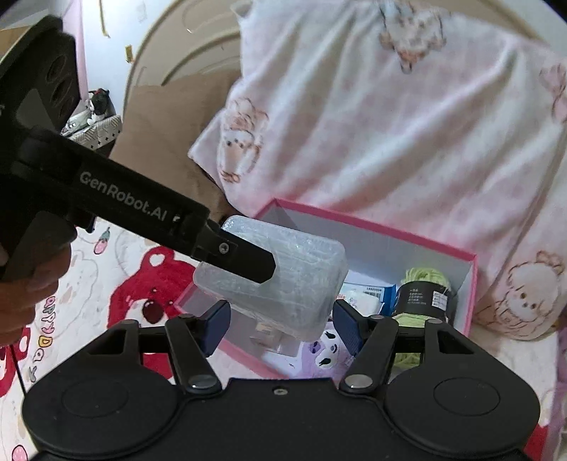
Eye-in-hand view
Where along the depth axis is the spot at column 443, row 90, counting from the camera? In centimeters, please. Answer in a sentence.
Seen from the camera, the spot at column 443, row 90 lies at a depth of 21.3 cm.

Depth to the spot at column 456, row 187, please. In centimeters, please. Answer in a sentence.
Measured from the camera, the spot at column 456, row 187 is 25.0 cm away.

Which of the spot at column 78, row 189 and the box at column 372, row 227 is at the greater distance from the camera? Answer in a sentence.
In this photo, of the spot at column 78, row 189 and the box at column 372, row 227, the more distant one is the box at column 372, row 227.

